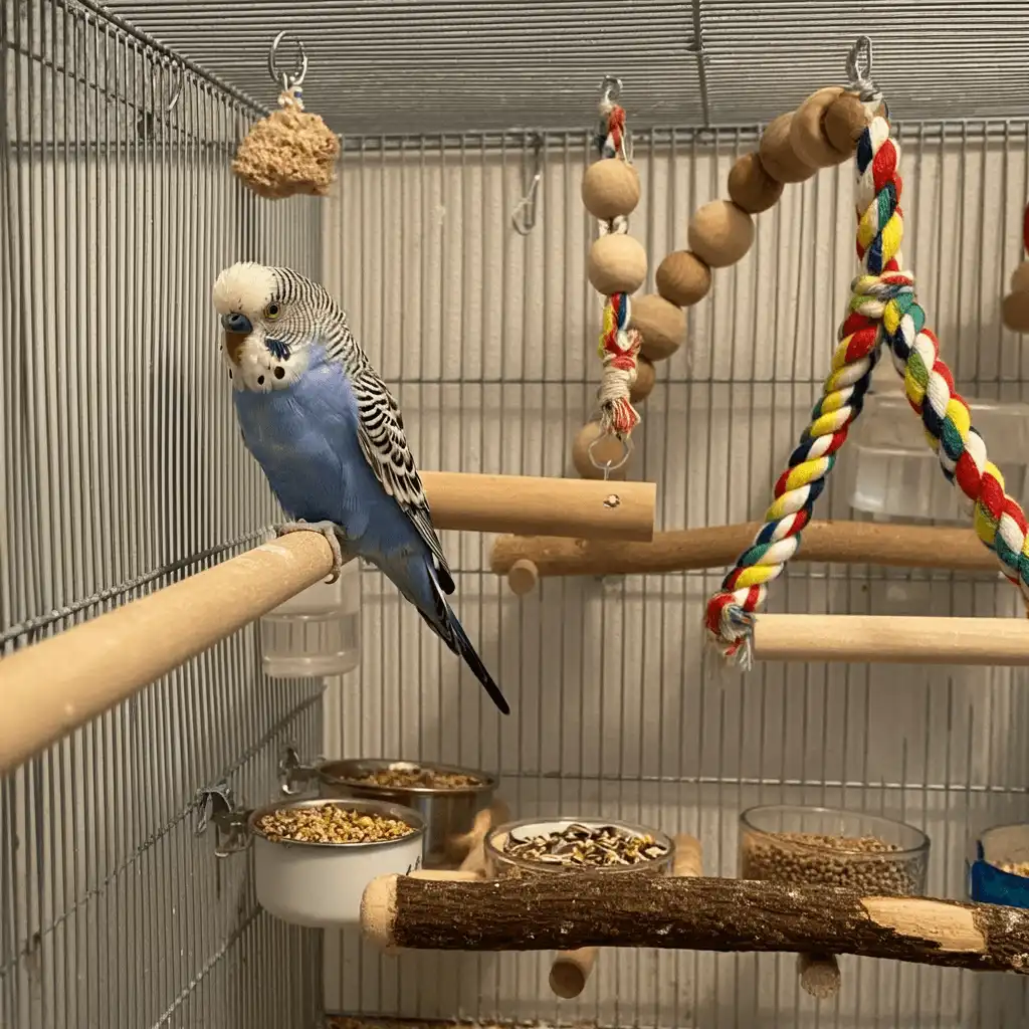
Q1. Would you mind estimating how wide the white ceramic food bowl near x=330, y=865 is in inches? Reply in plain English.
A1. The estimated width of the white ceramic food bowl near x=330, y=865 is 3.3 inches.

Q2. The hanging toy rope near x=833, y=392 and the stainless steel food bowl near x=422, y=800: which is further from the camera? Reply in plain English.
A2. Seen from the camera, of the hanging toy rope near x=833, y=392 and the stainless steel food bowl near x=422, y=800 the further one is the stainless steel food bowl.

Q3. what length is the glass seed bowl near x=831, y=849
Give it in inches. Reply in plain English.
A3. The real-world length of the glass seed bowl near x=831, y=849 comes to approximately 3.7 inches.

Q4. If I set the stainless steel food bowl near x=422, y=800 beside the hanging toy rope near x=833, y=392, which one is bigger? Reply in plain English.
A4. Comparing the real dimensions of the stainless steel food bowl near x=422, y=800 and the hanging toy rope near x=833, y=392, the bigger is the hanging toy rope.

